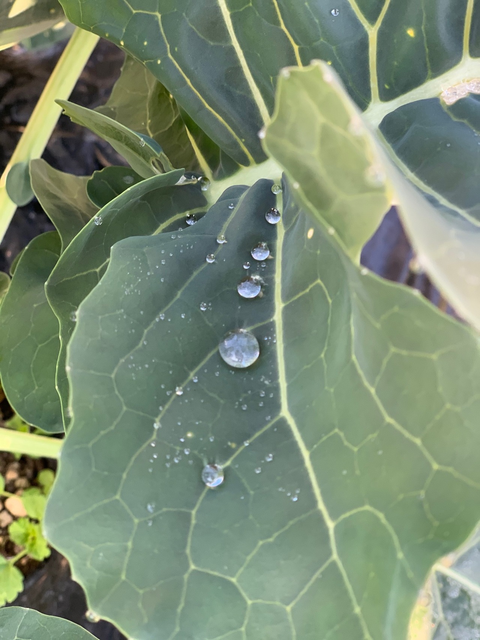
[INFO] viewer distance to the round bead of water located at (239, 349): 131 millimeters.
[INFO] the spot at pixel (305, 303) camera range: 131 millimeters.
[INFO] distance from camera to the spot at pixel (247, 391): 129 millimeters.
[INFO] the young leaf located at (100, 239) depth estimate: 151 millimeters.
